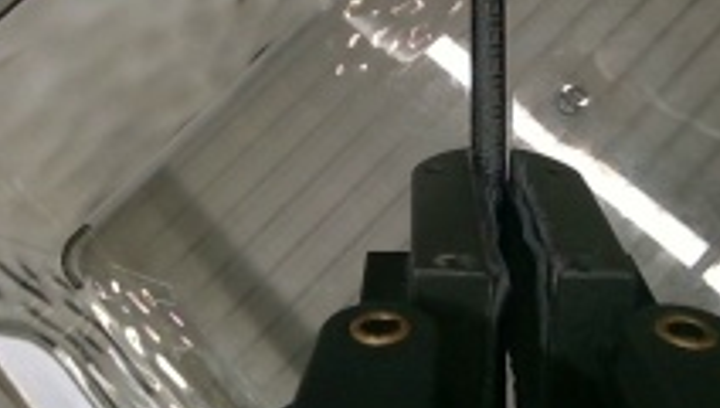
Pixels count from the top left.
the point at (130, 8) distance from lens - 17cm
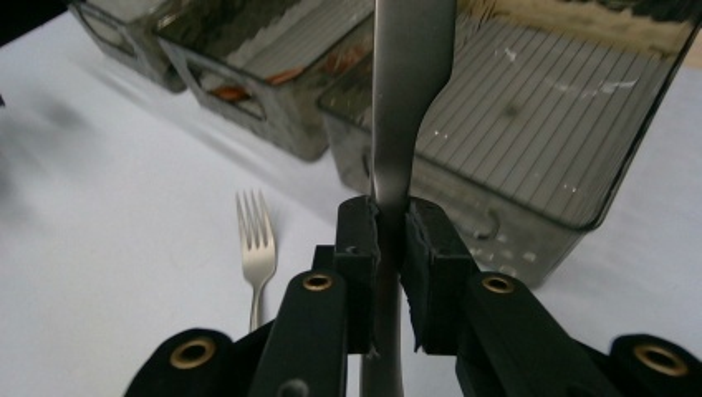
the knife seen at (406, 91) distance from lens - 9cm
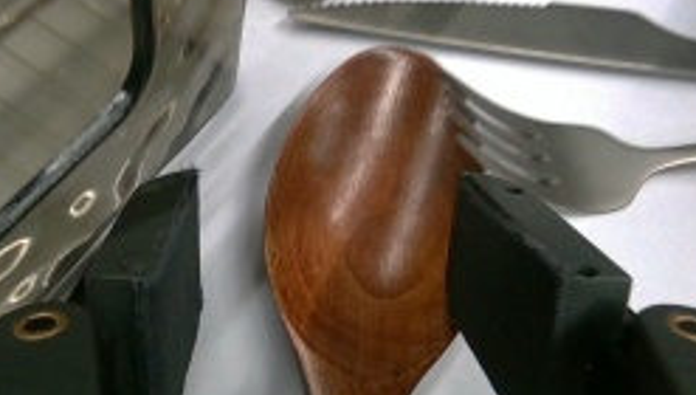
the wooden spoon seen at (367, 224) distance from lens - 10cm
